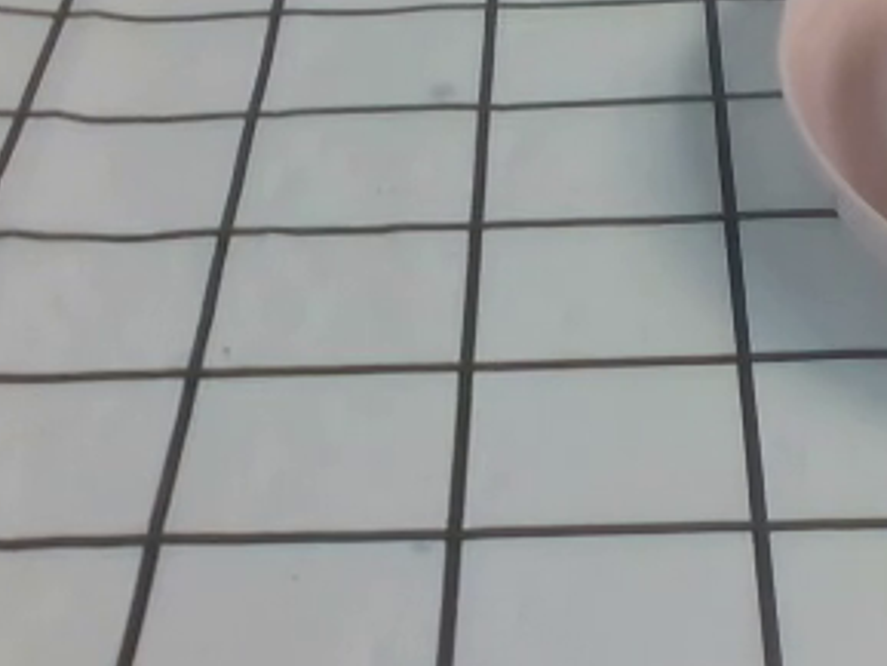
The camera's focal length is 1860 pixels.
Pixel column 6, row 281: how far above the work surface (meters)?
It's 0.000 metres up.
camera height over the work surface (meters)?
It's 0.217 metres up.
